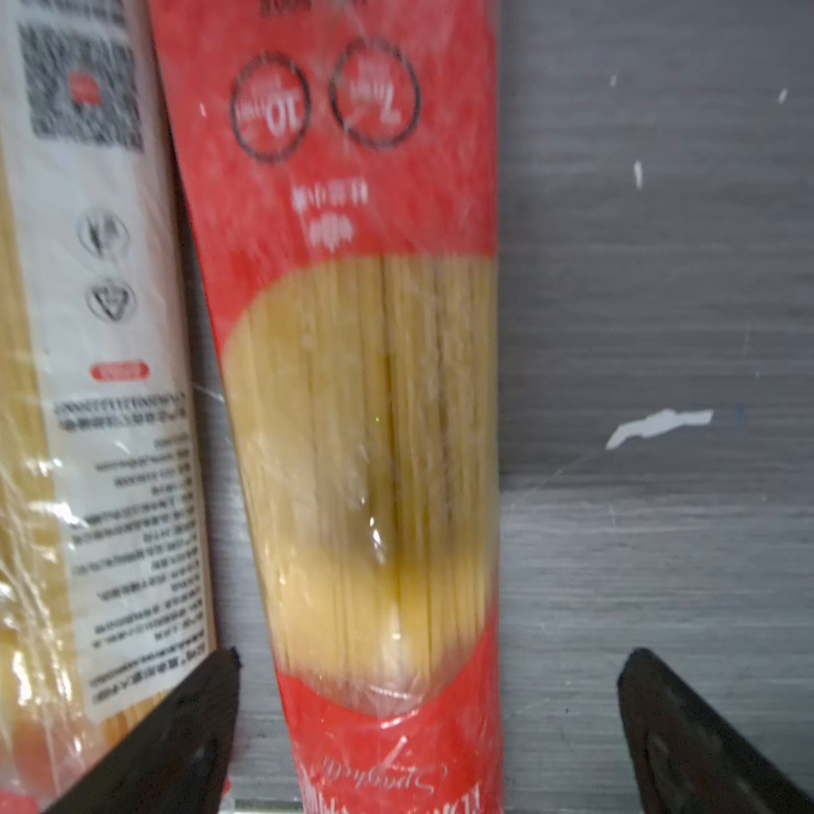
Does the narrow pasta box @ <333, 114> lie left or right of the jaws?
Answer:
The answer is left.
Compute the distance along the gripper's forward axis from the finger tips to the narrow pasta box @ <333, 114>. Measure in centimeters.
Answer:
About 5.8cm, forward only.
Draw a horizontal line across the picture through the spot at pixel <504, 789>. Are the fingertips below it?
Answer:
No.
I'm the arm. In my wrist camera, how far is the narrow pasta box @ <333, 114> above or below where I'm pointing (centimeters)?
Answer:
Moving 9.7cm up aligns it.
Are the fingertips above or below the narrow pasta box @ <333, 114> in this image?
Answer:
In the image, the fingertips are below the narrow pasta box @ <333, 114>.
